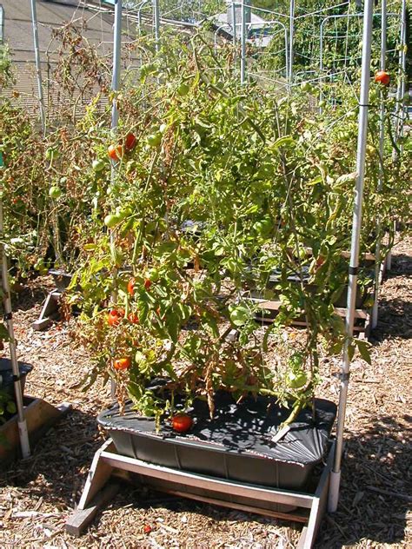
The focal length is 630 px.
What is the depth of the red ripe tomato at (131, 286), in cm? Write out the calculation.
Edges: (131, 279), (131, 295)
True size ~ 5.7 cm
Size in pixels = 295 - 279 = 16 px
Depth = focal length * true size / size in pixels = 630 * 5.7 / 16 = 224.4 cm
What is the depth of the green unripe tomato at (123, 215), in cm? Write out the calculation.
Edges: (114, 213), (132, 213)
True size ~ 5.6 cm
Size in pixels = 132 - 114 = 18 px
Depth = focal length * true size / size in pixels = 630 * 5.6 / 18 = 196.0 cm
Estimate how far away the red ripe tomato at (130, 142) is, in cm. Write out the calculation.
Edges: (131, 132), (129, 151)
True size ~ 6.2 cm
Size in pixels = sqrt((131 - 129)**2 + (151 - 132)**2) = 19 px
Depth = focal length * true size / size in pixels = 630 * 6.2 / 19 = 205.6 cm
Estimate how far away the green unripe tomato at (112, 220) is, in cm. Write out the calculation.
Edges: (104, 219), (121, 219)
True size ~ 5.6 cm
Size in pixels = 121 - 104 = 17 px
Depth = focal length * true size / size in pixels = 630 * 5.6 / 17 = 207.5 cm
